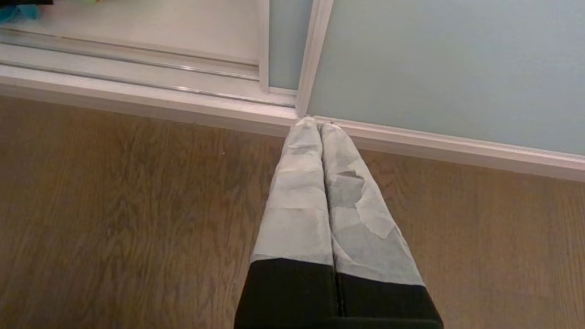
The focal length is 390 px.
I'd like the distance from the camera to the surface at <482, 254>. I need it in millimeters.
733 millimeters
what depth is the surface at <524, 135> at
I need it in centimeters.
65.7 centimeters
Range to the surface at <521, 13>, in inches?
15.5 inches
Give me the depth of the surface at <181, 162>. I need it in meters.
0.716 meters
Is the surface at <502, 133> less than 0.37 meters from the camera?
no
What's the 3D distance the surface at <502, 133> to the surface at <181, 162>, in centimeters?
57.5 centimeters
